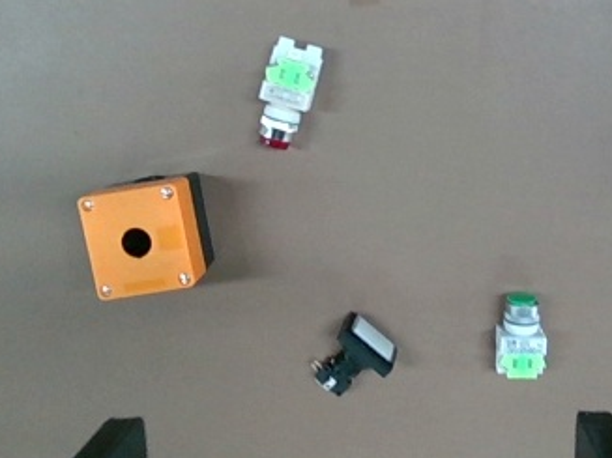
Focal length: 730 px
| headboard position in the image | Not visible |
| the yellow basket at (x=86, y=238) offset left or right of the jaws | Yellow basket not visible |
| Camera frame vertical offset sign from the tool axis for the red button at (x=291, y=88) | Up |
